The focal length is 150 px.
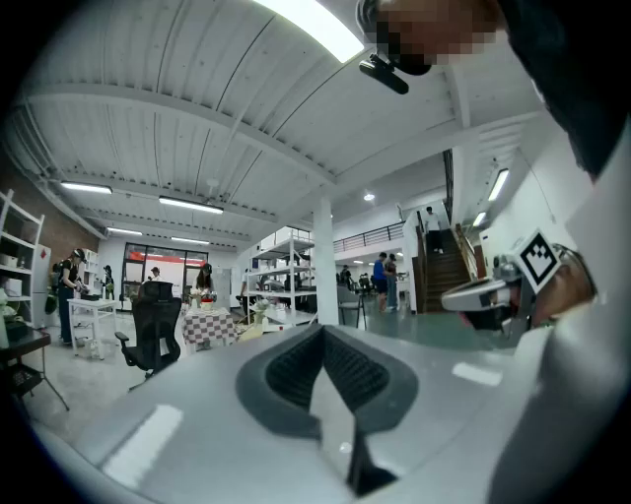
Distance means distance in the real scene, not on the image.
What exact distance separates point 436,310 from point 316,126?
13.097ft

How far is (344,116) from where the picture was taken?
4.324ft

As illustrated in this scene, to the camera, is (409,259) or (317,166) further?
(409,259)

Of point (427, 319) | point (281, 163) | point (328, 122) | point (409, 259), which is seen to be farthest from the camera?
point (409, 259)

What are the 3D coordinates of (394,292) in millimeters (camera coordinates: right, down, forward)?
(2033, 1126, 3674)

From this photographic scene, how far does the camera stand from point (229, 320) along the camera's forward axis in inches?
69.45

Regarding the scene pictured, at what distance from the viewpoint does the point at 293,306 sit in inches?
78.87

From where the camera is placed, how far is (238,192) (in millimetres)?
2547

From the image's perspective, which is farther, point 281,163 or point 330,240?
point 330,240

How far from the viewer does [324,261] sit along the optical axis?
7.648 ft

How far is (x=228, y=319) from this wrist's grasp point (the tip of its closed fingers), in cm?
225.8

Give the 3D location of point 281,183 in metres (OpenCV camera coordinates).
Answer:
(-0.673, -1.211, 2.476)

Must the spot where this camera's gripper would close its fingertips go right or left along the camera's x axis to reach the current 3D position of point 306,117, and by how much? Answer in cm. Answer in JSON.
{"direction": "left", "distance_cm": 15.3}

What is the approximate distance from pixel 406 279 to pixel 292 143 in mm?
4002

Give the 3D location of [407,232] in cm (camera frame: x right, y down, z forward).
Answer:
(221.5, -46.2, 339.5)

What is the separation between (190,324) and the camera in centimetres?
142.0

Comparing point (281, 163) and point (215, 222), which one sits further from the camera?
point (215, 222)

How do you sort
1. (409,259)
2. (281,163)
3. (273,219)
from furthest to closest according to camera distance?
(273,219)
(409,259)
(281,163)

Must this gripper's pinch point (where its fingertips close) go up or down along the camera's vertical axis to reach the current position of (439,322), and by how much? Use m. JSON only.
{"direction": "down", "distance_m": 1.204}

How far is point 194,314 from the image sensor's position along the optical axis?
59.92 inches

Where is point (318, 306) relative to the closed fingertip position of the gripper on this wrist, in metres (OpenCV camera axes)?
(-0.012, 0.821, 2.139)

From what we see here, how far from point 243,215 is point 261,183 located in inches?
39.50

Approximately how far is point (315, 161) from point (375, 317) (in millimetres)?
3355

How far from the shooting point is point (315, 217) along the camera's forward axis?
2583 mm

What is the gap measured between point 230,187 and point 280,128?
153.0 cm

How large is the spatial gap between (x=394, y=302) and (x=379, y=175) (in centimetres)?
323.0

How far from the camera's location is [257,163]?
6.363ft
